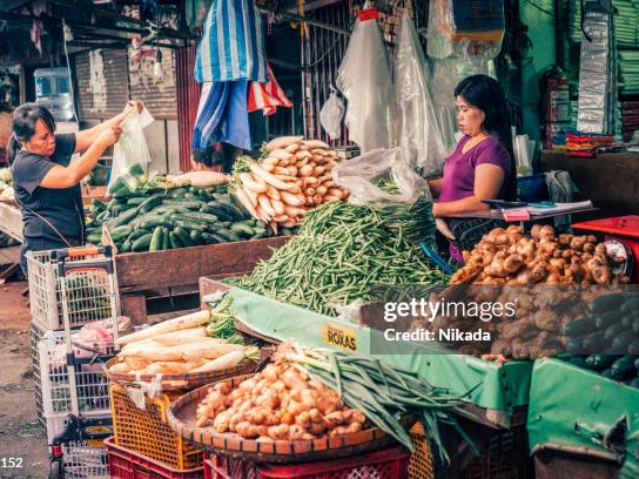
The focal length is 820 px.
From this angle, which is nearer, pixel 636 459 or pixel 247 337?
pixel 636 459

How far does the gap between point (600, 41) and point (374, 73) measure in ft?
7.22

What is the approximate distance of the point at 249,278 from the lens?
574 centimetres

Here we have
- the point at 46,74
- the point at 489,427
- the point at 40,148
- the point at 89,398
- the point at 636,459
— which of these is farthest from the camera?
the point at 46,74

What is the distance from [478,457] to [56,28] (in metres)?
12.9

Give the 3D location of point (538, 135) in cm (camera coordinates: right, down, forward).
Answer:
(210, -100, 792)

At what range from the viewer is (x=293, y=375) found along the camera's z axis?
3655mm

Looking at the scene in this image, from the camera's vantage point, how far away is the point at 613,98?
25.8ft

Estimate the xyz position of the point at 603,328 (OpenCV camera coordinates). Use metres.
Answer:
(1.21, 0.38, 3.53)

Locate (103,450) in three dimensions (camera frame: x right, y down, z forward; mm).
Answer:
(-1336, 1306, 5064)

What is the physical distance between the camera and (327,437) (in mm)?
3214

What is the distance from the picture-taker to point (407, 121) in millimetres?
7260

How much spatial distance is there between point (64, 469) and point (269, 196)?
3.04 meters

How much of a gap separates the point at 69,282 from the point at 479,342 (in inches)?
120

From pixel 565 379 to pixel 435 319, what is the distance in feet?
2.26

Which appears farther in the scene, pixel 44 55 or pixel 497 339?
pixel 44 55

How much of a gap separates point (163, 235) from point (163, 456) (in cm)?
281

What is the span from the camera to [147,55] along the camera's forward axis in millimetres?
12846

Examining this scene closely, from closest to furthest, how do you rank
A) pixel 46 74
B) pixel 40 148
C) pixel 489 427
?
pixel 489 427, pixel 40 148, pixel 46 74

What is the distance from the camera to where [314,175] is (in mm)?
7270

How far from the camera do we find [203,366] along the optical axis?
432 centimetres

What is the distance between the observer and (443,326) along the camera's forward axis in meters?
3.78

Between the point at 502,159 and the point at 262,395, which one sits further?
the point at 502,159
